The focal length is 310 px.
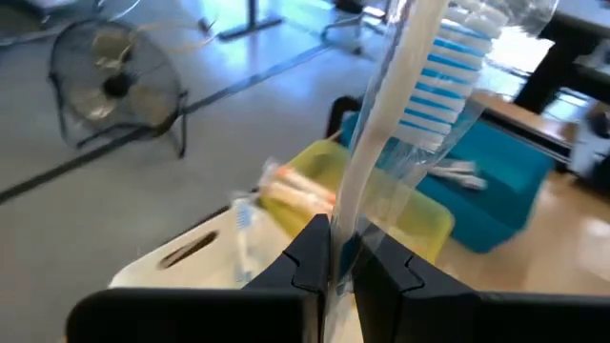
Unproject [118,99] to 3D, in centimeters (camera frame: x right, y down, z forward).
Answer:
(-87.8, -34.9, 142.0)

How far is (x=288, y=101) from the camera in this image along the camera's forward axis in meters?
2.068

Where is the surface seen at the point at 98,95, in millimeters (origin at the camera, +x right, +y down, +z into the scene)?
(-943, -355, 1377)

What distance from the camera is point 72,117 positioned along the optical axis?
1.474m

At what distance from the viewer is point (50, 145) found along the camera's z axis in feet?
4.986

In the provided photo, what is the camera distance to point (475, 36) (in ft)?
0.214

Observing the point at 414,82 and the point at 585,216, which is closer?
the point at 414,82

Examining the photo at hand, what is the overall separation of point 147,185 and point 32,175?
500 millimetres

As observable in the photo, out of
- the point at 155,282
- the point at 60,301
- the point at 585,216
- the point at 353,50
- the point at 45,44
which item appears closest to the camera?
the point at 155,282

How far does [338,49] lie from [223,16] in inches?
43.97

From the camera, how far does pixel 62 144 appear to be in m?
1.535

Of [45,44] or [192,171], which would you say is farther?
[45,44]

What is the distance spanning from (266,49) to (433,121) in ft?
8.934

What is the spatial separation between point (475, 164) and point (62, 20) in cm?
310.3

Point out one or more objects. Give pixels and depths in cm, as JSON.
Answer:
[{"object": "wrapped blue-and-white toothbrush", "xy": [419, 86], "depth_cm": 7.0}]

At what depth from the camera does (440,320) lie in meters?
0.044

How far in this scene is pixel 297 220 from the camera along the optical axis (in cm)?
31.4

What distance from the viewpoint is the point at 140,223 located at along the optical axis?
128.8cm
